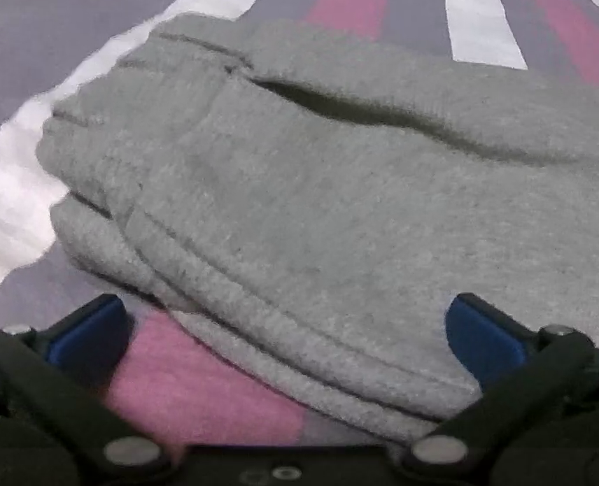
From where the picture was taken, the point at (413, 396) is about 0.123 metres away.
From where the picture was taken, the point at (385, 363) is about 0.127 metres away.
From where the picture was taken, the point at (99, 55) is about 0.256 metres away.
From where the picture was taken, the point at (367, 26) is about 0.328 metres away.
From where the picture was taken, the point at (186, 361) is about 0.138 metres away.
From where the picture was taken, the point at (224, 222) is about 0.140 metres away.
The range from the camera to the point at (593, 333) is 0.139 metres.
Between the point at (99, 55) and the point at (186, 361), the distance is 0.195 metres.
